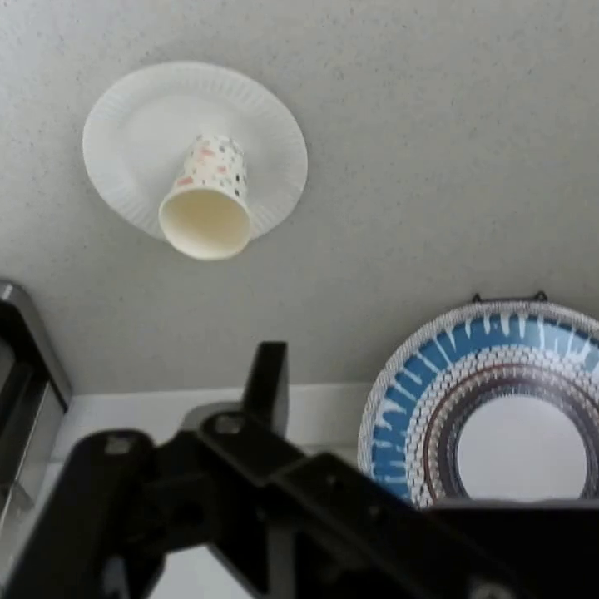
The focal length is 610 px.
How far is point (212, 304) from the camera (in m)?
0.792
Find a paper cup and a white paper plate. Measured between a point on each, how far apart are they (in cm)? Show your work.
Paper cup: pixel (206, 221), depth ≈ 56.6 cm
White paper plate: pixel (176, 101), depth ≈ 58.8 cm
Difference across the image ≈ 12.4 cm
Depth difference = 58.8 - 56.6 = 2.2 cm
Distance = sqrt(difference across the image^2 + depth difference^2) = sqrt(12.4^2 + 2.2^2) = 12.6 cm
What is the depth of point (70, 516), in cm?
9.1
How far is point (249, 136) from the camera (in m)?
0.614
